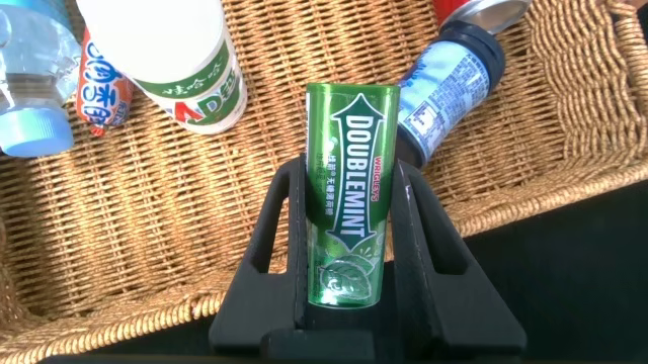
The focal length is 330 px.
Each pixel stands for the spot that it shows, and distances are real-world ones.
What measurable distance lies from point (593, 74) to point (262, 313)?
25.9 centimetres

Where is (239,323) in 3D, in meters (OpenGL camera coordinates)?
(-0.017, -0.028, -0.067)

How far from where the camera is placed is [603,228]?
23.7cm

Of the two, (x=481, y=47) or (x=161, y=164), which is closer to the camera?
(x=481, y=47)

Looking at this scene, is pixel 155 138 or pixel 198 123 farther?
pixel 155 138

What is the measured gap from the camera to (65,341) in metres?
0.15

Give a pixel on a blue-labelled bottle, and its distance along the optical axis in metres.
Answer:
(444, 86), 0.184 metres

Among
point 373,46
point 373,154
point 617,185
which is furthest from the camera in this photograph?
point 373,46

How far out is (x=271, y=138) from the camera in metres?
0.23

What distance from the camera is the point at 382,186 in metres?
0.11

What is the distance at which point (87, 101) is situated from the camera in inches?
7.63

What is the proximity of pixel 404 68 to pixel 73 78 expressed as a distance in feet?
0.71

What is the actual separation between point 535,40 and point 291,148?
19.7cm

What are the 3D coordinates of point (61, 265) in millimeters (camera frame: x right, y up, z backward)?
(-171, -53, -213)

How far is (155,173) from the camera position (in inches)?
8.73

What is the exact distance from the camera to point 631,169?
177 mm

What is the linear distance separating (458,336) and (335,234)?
0.06m

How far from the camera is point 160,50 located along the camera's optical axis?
119mm

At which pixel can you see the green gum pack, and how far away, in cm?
(350, 192), 10.9 cm
